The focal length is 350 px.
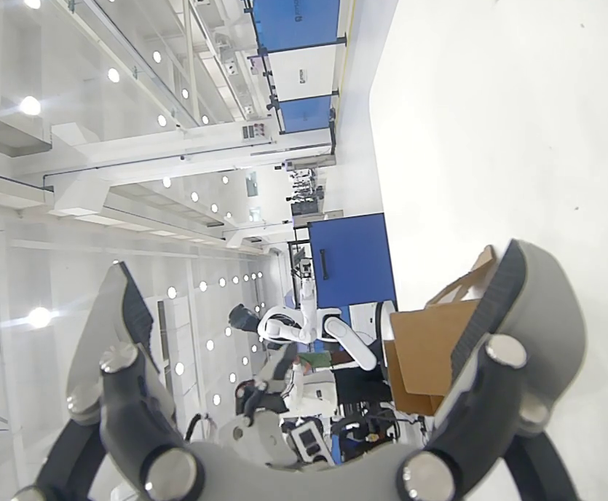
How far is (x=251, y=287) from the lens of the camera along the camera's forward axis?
6.67 m

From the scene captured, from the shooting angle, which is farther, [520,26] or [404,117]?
[404,117]

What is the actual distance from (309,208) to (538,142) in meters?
5.68

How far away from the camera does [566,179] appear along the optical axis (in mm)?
236

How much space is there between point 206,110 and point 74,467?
6999 mm

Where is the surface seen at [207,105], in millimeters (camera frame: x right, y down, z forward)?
(-1710, -2662, 6354)

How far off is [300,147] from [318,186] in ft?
2.50

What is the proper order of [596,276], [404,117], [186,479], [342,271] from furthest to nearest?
[342,271] → [404,117] → [596,276] → [186,479]

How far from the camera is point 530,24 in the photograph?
0.25 meters

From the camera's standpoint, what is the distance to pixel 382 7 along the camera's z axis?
307.5cm

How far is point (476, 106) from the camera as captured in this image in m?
0.34

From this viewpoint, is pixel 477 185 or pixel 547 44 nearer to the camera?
pixel 547 44

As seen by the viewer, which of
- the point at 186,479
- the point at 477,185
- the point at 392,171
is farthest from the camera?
the point at 392,171

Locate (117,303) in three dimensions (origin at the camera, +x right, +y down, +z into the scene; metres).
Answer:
(-0.051, 0.015, 0.096)

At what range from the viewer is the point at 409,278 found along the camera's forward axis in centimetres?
64.7

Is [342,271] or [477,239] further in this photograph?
[342,271]

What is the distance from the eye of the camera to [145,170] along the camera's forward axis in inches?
197.99

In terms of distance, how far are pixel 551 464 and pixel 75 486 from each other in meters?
0.10

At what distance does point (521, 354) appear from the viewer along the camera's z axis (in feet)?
0.24

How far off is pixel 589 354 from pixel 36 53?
5.45 metres

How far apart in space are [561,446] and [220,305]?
6577 millimetres

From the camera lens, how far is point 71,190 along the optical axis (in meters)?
4.78

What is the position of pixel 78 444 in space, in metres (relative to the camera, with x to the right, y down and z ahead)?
(-0.047, 0.041, 0.071)
